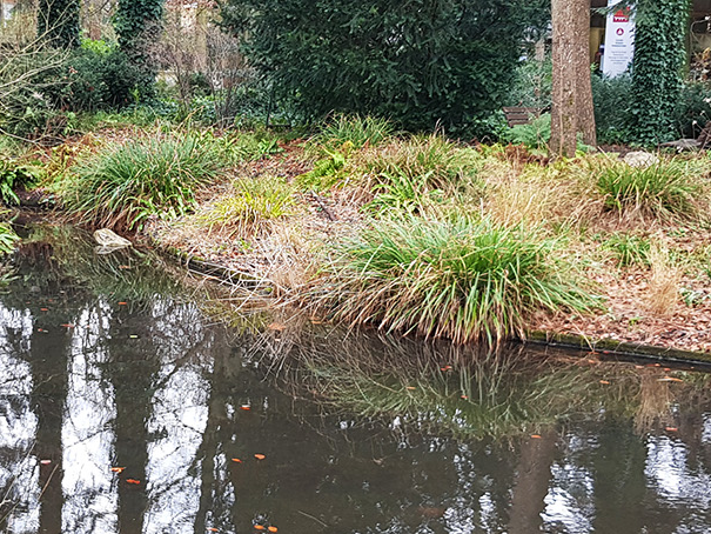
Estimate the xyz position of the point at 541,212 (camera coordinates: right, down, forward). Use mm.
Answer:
(1657, -496, 9875)

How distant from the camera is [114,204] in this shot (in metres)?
12.5

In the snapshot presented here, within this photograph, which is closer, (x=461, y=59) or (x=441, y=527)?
(x=441, y=527)

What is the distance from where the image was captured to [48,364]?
699 cm

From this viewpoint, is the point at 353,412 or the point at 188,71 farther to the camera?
the point at 188,71

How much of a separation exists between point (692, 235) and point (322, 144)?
5.20 meters

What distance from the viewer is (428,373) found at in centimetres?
749

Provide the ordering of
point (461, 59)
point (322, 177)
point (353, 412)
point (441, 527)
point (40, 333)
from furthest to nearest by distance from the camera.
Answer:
1. point (461, 59)
2. point (322, 177)
3. point (40, 333)
4. point (353, 412)
5. point (441, 527)

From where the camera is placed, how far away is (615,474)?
18.8 feet

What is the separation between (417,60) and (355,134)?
181cm

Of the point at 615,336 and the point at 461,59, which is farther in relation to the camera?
the point at 461,59

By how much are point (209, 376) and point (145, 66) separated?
12136 mm

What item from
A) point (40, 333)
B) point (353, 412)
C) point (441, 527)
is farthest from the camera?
point (40, 333)

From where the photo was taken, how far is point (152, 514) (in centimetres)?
470

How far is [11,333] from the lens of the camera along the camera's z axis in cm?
775

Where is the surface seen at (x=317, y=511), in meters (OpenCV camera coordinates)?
(-0.19, 1.15, 4.89)

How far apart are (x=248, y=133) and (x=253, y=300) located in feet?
21.8

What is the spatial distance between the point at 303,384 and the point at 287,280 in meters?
2.40

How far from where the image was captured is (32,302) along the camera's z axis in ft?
29.0

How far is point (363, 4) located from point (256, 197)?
428 centimetres

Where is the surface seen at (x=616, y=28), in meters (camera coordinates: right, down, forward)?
(6.12, -5.70, 26.26)

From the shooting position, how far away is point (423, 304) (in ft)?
27.3

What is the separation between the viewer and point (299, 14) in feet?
49.1
